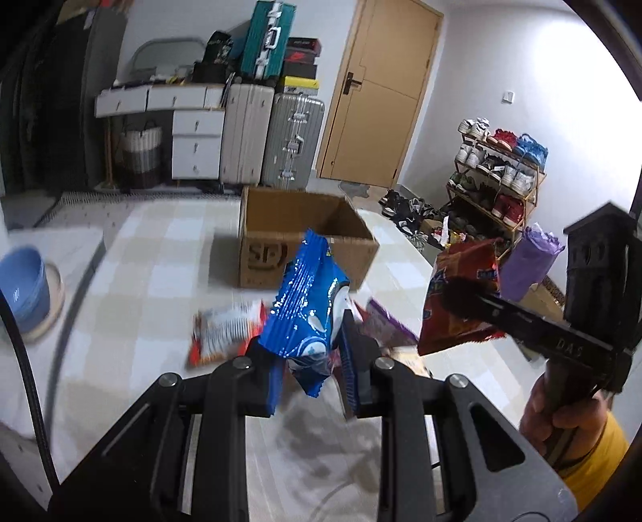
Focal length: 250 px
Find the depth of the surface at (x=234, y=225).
~525 millimetres
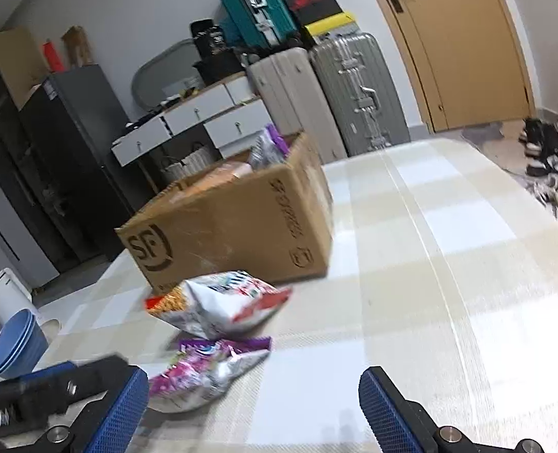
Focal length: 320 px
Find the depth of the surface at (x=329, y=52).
~1373 millimetres
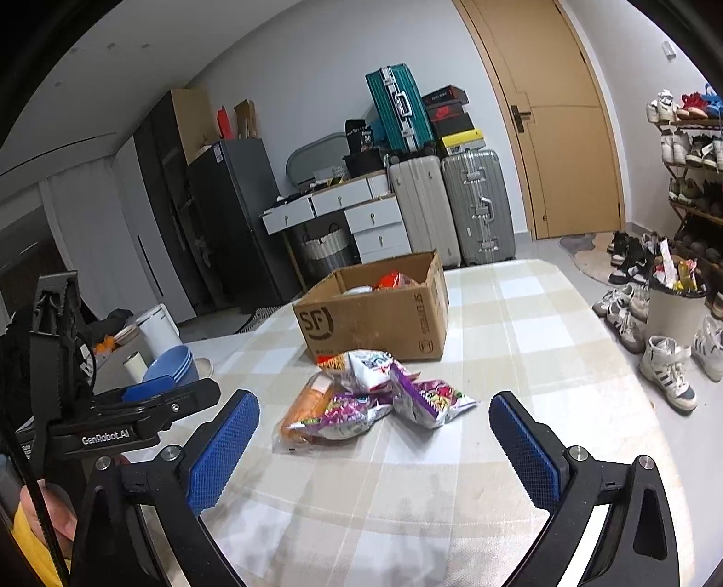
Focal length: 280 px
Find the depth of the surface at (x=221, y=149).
~1775 millimetres
